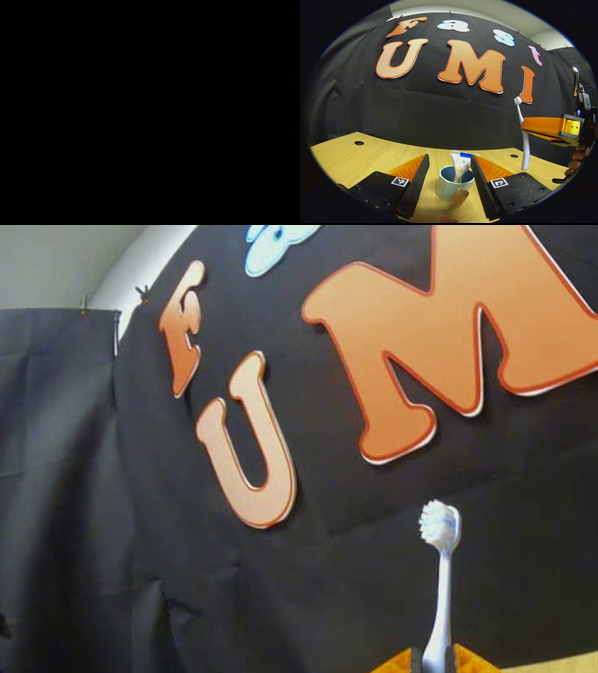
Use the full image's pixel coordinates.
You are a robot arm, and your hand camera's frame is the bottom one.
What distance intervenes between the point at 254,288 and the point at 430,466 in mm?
507

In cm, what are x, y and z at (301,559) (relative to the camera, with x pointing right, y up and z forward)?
(-0.1, -20.7, 63.5)

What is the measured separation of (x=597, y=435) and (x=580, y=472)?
0.051 meters

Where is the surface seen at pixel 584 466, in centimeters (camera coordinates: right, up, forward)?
(29.0, -1.6, 32.7)

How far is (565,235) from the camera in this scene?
301 millimetres

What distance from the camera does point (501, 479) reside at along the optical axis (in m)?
0.393

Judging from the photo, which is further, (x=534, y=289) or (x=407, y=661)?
(x=534, y=289)

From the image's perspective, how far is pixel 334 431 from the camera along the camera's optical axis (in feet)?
1.819

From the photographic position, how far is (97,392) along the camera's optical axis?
3.490ft

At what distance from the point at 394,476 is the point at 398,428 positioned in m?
0.071

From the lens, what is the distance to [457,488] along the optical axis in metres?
0.433

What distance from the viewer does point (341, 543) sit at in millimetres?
571

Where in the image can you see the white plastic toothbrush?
[437, 606]

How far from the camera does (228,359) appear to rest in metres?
0.743

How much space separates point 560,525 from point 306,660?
1.887 feet

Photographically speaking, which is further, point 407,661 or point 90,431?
point 90,431

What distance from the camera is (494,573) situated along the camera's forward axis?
1.350ft

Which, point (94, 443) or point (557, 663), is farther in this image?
point (94, 443)
